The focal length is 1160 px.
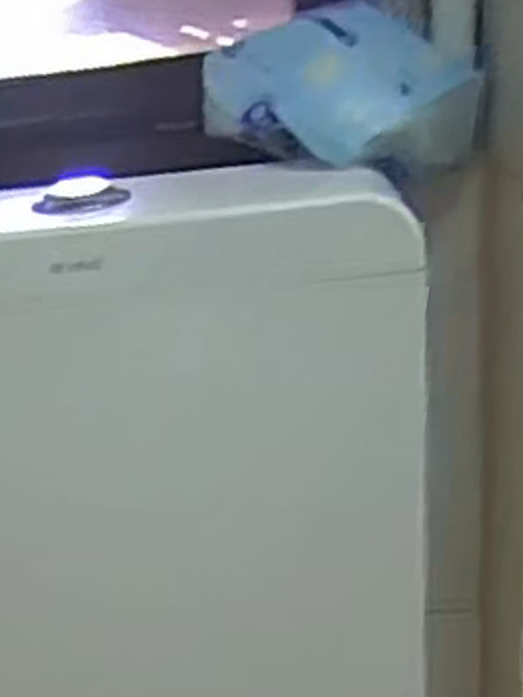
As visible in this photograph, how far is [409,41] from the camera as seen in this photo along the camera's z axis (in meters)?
0.694

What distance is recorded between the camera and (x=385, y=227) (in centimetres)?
60.0

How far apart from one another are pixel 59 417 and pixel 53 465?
0.034m

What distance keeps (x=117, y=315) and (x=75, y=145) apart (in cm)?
21.2

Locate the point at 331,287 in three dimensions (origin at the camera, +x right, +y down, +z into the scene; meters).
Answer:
(0.035, -0.030, 0.612)

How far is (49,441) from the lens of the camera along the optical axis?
66.1 centimetres

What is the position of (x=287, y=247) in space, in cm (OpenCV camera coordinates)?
(1.2, -5.0, 59.6)

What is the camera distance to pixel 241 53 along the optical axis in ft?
2.261

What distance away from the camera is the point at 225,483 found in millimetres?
687

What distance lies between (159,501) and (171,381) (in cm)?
8.4

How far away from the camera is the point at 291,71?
0.681 m

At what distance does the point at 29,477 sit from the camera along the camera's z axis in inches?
26.44

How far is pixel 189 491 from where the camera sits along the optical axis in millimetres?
688

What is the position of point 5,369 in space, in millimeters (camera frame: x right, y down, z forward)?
(-142, 11, 634)

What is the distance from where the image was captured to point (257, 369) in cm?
64.6
